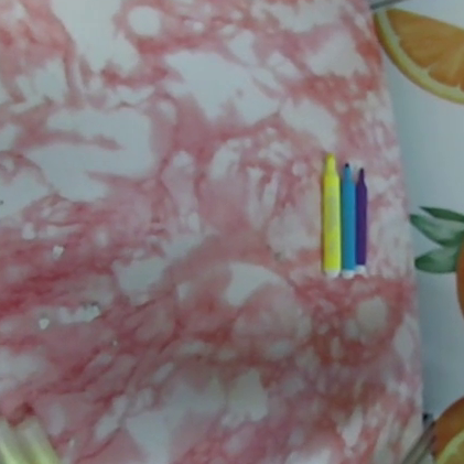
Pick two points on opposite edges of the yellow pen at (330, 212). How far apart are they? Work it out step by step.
Actual size: about 12.1 cm
Edge pixels: (330, 154), (332, 277)
Size in the image = sqrt((332 - 330)^2 + (277 - 154)^2) = 123 px
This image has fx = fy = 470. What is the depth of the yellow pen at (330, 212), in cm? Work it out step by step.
Distance = focal length * actual size / size in the image = 470 * 12.1 / 123 = 46.2 cm
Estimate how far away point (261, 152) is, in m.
0.37
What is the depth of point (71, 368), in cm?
22.5
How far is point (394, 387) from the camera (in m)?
0.58
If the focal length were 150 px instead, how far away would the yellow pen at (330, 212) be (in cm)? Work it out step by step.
Distance = focal length * actual size / size in the image = 150 * 12.1 / 123 = 14.8 cm
